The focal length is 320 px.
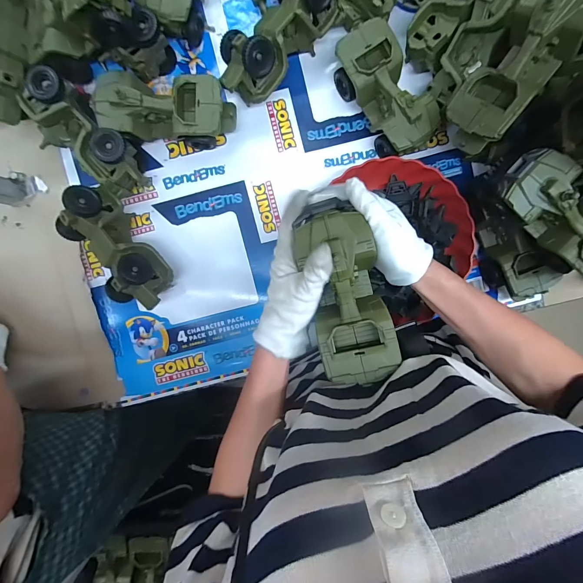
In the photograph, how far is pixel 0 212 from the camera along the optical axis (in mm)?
519

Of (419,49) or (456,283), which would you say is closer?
(456,283)

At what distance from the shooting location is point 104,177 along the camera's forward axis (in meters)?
0.445

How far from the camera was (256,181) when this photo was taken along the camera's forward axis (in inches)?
20.21

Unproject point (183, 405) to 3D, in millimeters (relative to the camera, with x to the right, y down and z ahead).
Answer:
(-312, 329, 929)

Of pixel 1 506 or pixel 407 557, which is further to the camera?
pixel 1 506

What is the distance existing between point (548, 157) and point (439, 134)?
0.180 m

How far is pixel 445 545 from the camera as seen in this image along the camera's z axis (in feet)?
0.510

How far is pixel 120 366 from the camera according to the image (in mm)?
534

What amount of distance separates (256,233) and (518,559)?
46.2cm

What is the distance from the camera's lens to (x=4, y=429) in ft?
1.077

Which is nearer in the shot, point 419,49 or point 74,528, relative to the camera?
point 74,528

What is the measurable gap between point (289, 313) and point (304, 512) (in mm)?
186

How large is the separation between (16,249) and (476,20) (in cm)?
72.9

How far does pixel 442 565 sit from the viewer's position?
14.9cm

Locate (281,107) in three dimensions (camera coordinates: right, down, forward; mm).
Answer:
(-15, -287, 504)

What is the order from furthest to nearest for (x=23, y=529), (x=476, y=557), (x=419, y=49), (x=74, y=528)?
(x=419, y=49) → (x=74, y=528) → (x=23, y=529) → (x=476, y=557)

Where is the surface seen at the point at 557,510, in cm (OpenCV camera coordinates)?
(12.6, 10.3, 15.3)

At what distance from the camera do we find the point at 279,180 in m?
0.511

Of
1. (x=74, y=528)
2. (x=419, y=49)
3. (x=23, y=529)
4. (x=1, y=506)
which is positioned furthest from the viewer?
(x=419, y=49)

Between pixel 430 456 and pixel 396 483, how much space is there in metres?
0.028

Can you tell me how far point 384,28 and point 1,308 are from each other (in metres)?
0.715

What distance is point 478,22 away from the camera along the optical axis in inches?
15.44
